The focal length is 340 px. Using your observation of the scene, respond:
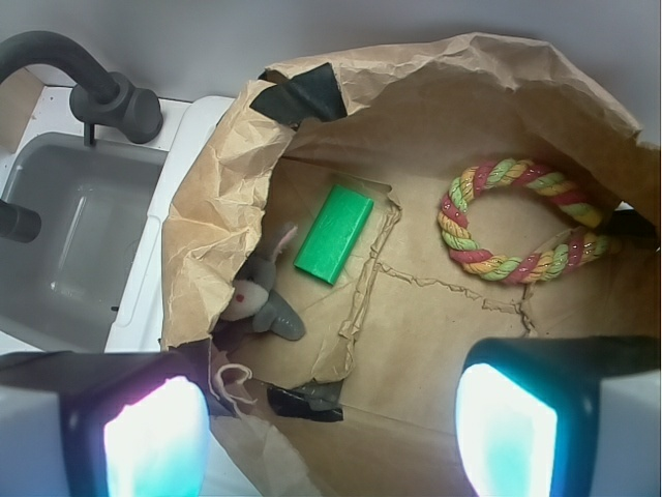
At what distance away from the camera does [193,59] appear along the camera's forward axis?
23.4 centimetres

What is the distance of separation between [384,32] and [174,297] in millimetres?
170

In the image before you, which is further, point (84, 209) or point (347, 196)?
point (84, 209)

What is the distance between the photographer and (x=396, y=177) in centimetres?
23.9

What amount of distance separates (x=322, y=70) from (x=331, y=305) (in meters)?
0.142

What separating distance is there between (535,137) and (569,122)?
29 millimetres

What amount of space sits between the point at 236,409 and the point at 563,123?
0.204 meters

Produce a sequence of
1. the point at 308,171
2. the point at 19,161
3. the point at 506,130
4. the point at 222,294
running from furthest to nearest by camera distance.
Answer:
1. the point at 19,161
2. the point at 308,171
3. the point at 506,130
4. the point at 222,294

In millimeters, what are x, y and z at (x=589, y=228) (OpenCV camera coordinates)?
(176, -16, 207)

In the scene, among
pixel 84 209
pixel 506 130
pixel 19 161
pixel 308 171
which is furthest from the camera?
pixel 84 209

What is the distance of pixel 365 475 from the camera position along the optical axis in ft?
0.680

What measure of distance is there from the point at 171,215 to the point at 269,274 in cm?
6.9

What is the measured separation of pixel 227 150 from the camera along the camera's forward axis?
0.132 meters

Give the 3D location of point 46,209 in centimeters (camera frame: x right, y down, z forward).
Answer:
(-26.7, -4.4, 32.1)

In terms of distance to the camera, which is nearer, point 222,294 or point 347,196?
point 222,294

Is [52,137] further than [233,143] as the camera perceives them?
Yes

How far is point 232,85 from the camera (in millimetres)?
251

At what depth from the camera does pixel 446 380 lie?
21.5 cm

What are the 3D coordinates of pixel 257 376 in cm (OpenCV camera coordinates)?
(-3.8, 8.2, 22.6)

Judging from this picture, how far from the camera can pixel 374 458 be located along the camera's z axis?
20.9 cm

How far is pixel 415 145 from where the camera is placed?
0.746 ft

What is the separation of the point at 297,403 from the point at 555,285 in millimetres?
184

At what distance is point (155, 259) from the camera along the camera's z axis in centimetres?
24.5
